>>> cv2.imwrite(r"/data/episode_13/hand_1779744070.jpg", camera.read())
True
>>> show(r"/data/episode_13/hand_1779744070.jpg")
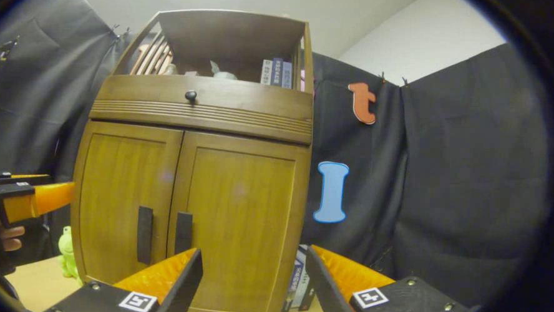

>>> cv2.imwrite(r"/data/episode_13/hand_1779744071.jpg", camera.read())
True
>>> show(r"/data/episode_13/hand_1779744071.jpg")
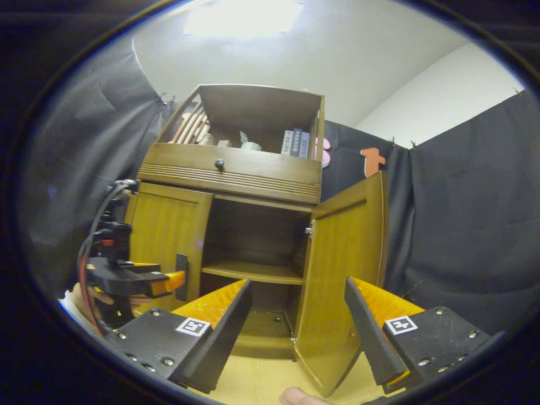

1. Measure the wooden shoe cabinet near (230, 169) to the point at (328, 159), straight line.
They're about 661 mm apart.
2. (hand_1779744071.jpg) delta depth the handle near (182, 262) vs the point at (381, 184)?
The gap is 174 mm.
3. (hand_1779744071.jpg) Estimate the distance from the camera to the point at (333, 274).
Depth: 288 mm.
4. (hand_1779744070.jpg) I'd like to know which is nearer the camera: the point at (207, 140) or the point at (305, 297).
The point at (207, 140) is closest.
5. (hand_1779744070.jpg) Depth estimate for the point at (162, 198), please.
Depth: 351 mm.
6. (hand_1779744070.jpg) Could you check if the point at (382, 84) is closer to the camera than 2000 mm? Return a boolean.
True
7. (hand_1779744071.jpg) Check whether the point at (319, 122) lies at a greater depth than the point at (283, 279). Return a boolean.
True
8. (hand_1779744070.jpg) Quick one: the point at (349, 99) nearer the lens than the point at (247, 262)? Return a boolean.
False
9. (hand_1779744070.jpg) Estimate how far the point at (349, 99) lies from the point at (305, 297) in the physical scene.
Approximately 1030 mm.
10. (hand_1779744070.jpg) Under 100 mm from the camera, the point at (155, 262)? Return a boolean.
False
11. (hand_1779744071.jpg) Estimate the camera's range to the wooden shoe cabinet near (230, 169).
Close to 476 mm.
